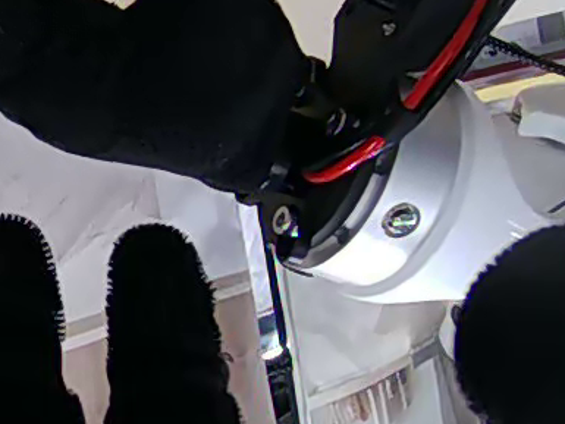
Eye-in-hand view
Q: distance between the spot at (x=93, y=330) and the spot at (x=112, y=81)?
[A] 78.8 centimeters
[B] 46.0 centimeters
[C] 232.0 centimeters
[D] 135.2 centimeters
A

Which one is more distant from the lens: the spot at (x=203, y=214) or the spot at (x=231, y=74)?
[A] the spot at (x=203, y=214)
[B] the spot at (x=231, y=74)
A

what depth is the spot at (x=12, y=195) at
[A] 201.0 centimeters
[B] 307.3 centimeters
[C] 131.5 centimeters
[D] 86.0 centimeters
D

